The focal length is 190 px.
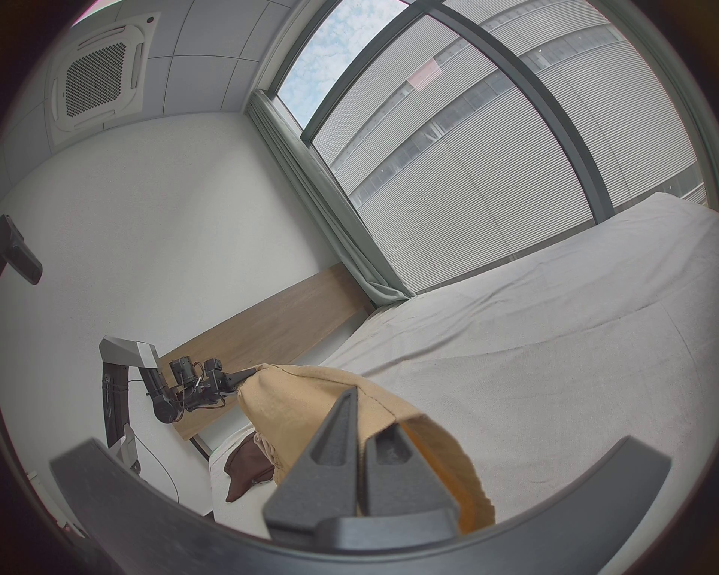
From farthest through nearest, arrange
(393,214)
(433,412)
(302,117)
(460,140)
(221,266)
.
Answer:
(302,117) → (393,214) → (221,266) → (460,140) → (433,412)

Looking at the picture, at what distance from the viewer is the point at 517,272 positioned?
2.268 feet

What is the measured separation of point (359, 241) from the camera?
1346mm

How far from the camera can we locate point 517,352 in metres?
0.35

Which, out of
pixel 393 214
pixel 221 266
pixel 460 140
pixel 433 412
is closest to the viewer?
pixel 433 412

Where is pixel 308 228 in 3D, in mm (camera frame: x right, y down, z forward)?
(-410, -484, 1518)

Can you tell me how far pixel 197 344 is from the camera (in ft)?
2.52

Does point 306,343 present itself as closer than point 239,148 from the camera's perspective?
Yes

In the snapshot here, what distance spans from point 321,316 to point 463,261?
960mm

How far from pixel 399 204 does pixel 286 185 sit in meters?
1.02

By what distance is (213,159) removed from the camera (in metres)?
1.15

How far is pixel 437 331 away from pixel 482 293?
27.6 centimetres

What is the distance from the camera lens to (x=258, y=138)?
58.50 inches

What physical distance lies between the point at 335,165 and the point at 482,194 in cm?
108.1

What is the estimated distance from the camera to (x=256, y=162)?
1400mm

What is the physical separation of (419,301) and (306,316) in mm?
710

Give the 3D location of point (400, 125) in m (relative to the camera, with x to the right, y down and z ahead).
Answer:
(0.257, -1.015, 0.984)

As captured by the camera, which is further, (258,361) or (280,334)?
(280,334)

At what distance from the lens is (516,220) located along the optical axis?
832 millimetres

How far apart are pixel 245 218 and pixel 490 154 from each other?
1583mm

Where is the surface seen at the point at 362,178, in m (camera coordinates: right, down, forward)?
(0.023, -0.783, 1.276)

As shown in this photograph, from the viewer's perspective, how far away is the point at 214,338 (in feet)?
2.71
